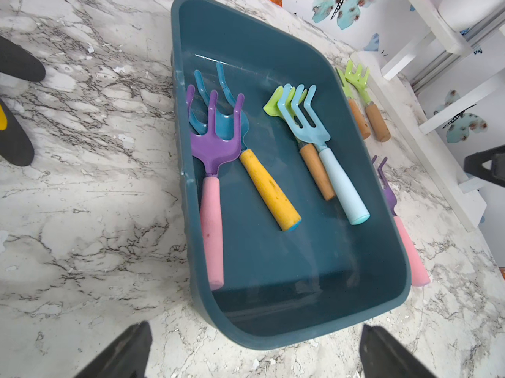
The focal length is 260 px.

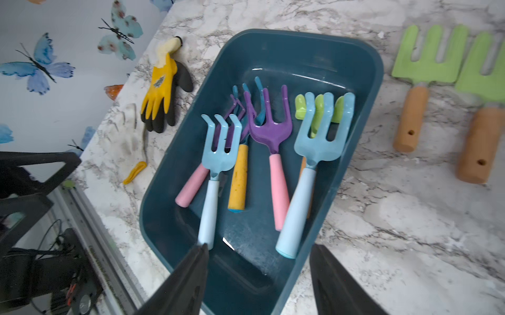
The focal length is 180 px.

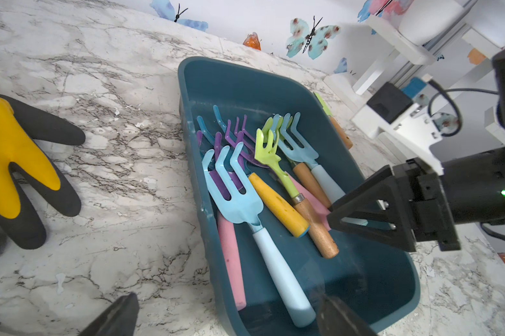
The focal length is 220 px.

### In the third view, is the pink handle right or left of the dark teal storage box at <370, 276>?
Left

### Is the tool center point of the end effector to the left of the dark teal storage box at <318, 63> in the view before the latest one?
Yes

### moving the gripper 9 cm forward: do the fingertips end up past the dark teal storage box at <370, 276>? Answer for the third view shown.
No

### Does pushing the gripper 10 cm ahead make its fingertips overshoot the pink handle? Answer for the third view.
No

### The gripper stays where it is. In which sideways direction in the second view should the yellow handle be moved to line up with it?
Right

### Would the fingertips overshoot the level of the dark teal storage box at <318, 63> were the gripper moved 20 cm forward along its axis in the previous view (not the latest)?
No

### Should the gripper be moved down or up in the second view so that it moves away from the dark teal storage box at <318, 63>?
Down

